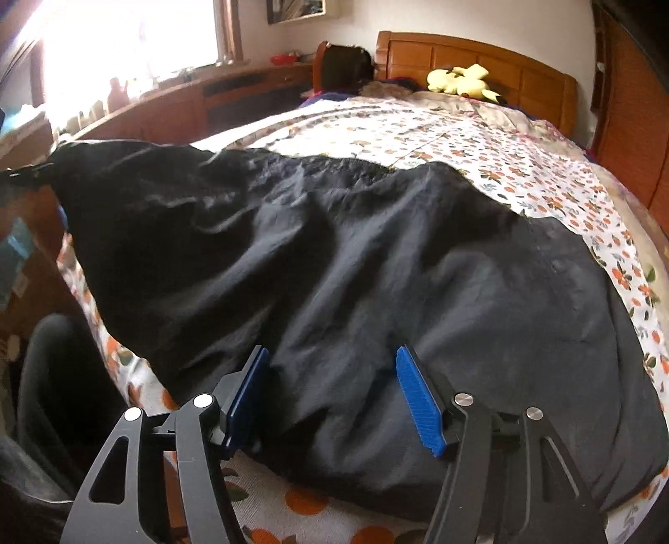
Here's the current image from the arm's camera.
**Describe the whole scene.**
A bedroom is seen from behind two dark grippers with blue pads. A large piece of black fabric lies across a bed with a floral cover, and a yellow plush toy rests near the wooden headboard. Bright light comes through a window on the left, above wooden furniture.

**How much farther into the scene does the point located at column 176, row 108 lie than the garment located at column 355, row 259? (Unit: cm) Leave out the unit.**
69.4

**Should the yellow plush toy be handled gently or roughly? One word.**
Gently

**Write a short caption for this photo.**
A two-jawed gripper with blue pads faces a large black cloth spread over a bed.

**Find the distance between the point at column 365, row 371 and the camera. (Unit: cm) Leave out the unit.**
12.3

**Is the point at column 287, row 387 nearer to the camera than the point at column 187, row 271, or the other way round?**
point at column 287, row 387

